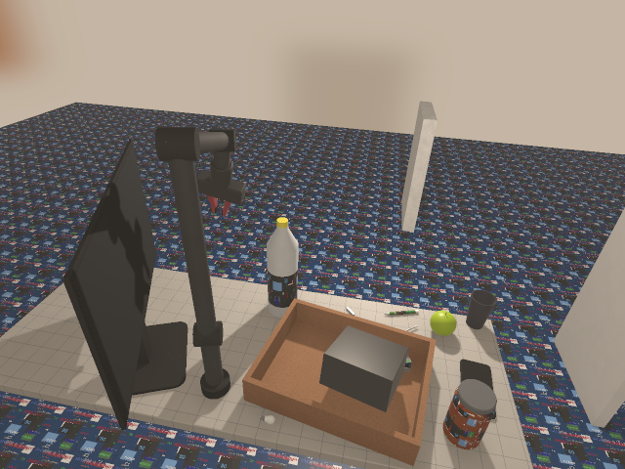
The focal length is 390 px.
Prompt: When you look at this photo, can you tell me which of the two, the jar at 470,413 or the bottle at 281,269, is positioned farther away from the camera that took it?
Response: the bottle

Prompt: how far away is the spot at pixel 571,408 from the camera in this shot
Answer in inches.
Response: approximately 69 inches

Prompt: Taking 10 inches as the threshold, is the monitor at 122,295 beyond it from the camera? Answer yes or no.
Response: yes

